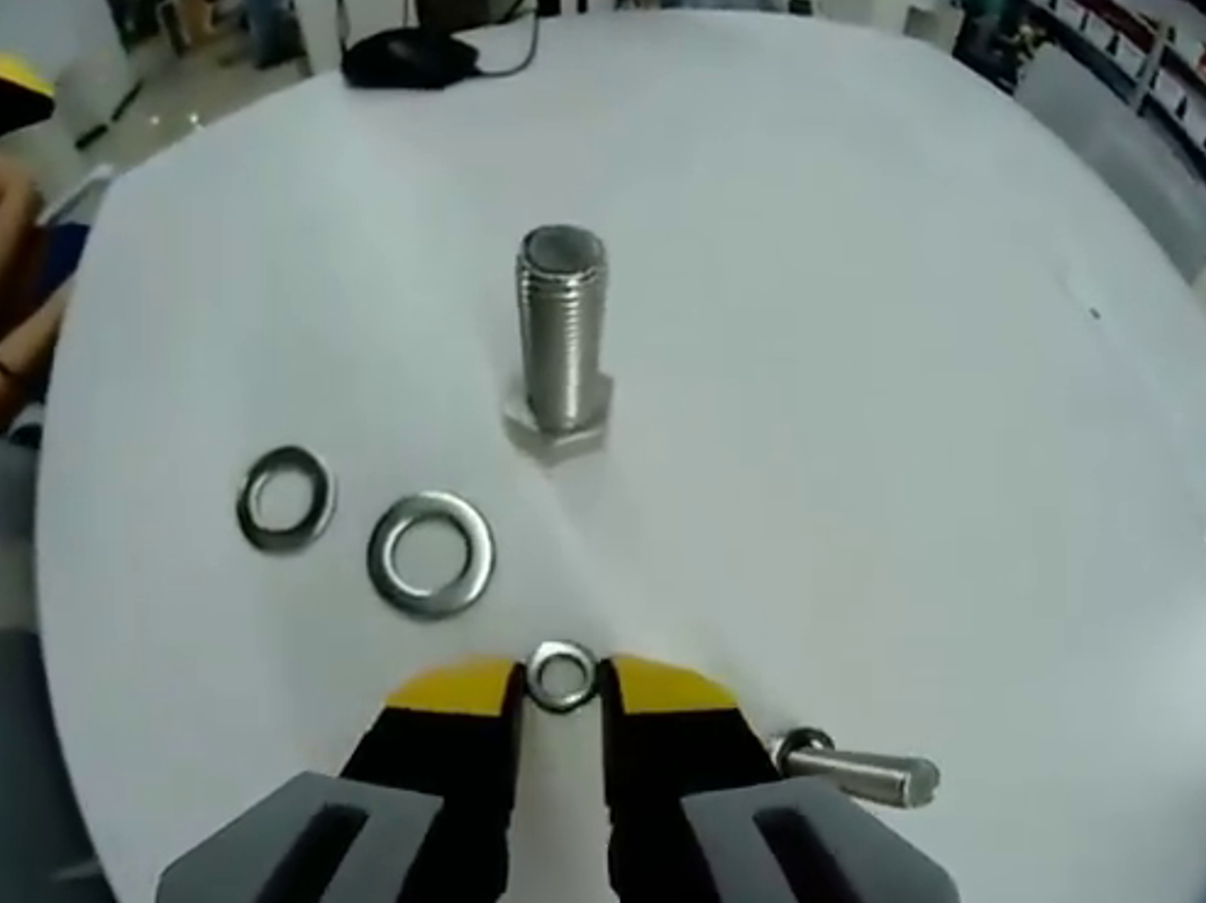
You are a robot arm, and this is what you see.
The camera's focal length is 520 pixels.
Is the small bolt seen at <853, 767> positioned on the right or on the left of the small washer seen at <562, 677>, as seen in the image?
Right.
Pretend the robot grabs the small bolt seen at <853, 767> and brings it to the large steel bolt seen at <562, 340>. Does the gripper carry it left or right in the frame?
Left.
Robot gripper fingers open to 0.04 meters: is the large steel bolt seen at <562, 340> narrow enough to fit between them? Return a boolean.
True
